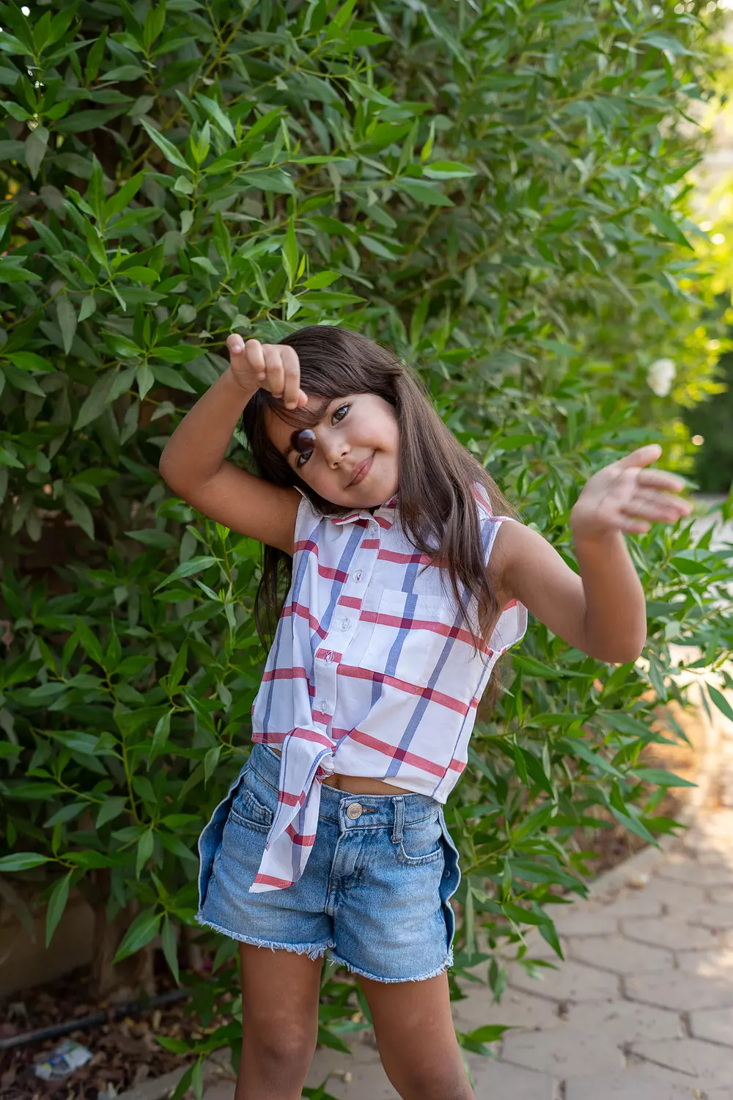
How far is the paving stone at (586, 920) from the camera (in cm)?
343.9
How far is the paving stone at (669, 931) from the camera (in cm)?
336.5
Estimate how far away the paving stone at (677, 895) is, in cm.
368.6
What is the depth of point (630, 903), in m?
3.584
